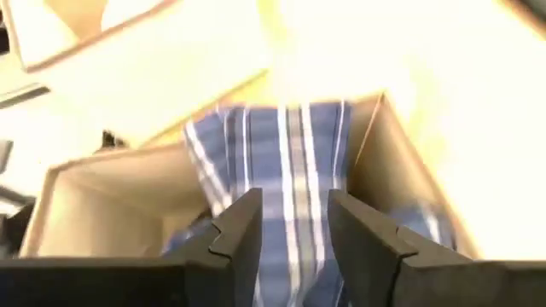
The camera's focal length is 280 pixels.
Left or right: which way must the jaws travel to line up with the plaid shirt @ 274,149? Left.
